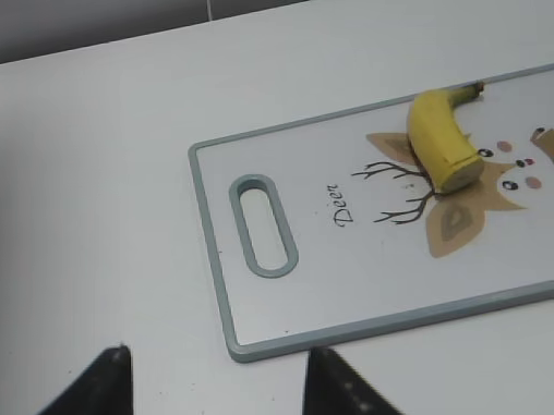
the board seen at column 292, row 316 forward distance from tips along the approach axis (m): 0.230
L/R of the board seen at column 292, row 316 w.r.t. gripper: right
